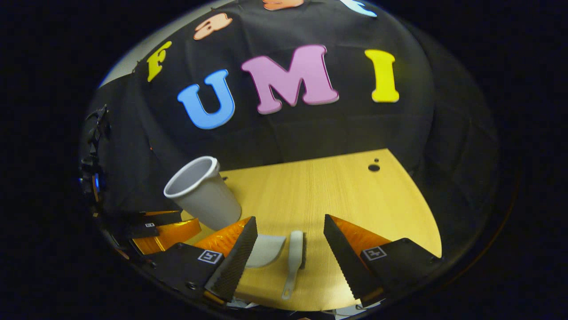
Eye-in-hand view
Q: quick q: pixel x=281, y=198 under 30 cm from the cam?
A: No
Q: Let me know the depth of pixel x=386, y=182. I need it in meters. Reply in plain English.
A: Looking through the camera, pixel x=386, y=182 is about 0.430 m away.
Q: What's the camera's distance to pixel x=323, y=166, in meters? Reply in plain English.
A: Relative to the camera, pixel x=323, y=166 sits at a depth of 0.614 m.
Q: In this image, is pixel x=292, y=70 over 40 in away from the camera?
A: No
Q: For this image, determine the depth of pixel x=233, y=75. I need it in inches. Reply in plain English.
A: Measured from the camera, pixel x=233, y=75 is 17.3 in away.
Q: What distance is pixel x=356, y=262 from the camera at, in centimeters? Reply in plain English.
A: Measured from the camera, pixel x=356, y=262 is 6.3 cm away.
